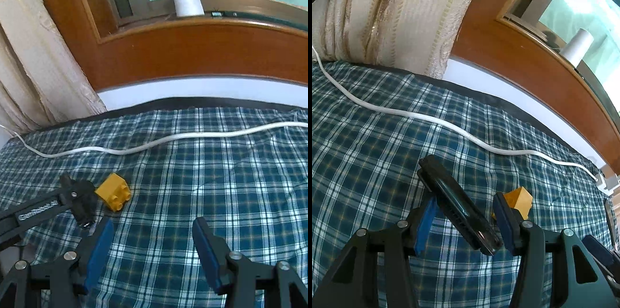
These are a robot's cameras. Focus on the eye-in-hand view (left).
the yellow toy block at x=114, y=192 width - 0.035 m
